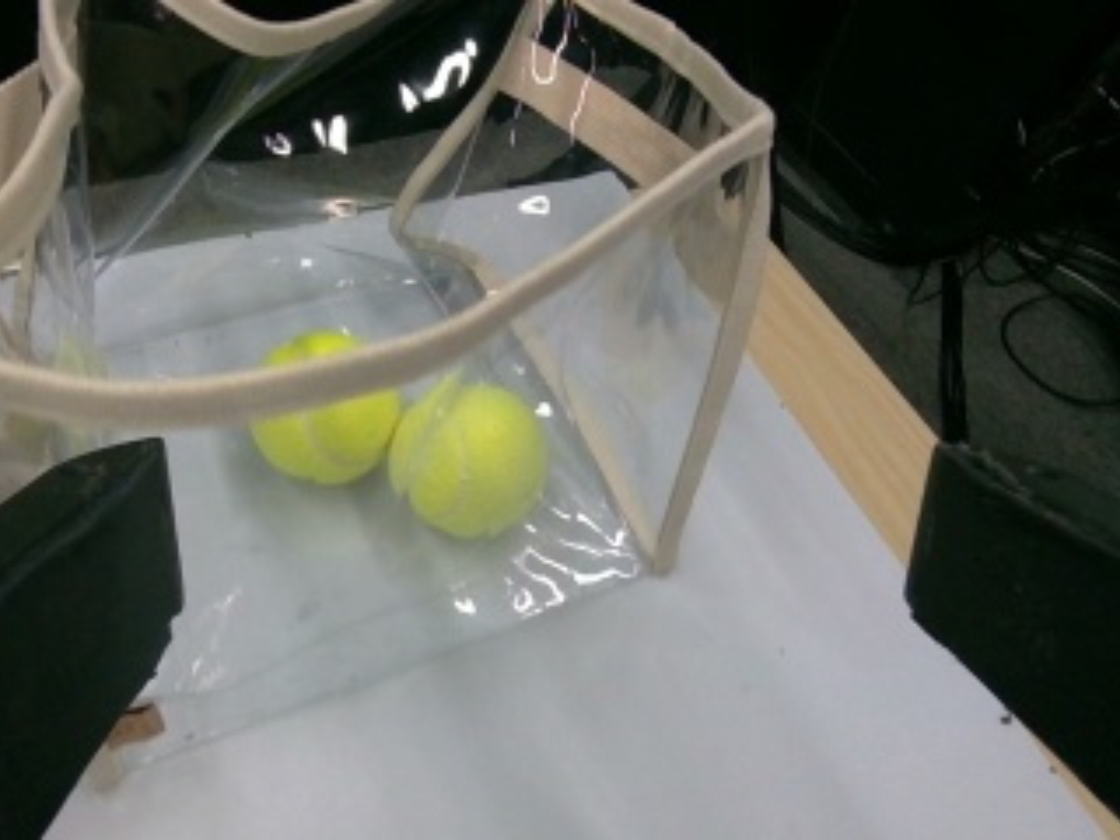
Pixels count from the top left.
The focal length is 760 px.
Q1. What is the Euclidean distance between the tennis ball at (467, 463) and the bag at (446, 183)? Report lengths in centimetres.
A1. 16.0 cm

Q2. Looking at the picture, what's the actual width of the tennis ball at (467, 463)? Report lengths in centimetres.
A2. 6.2 cm

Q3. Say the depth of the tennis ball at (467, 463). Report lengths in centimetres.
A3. 30.0 cm

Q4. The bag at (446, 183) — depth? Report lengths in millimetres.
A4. 384 mm

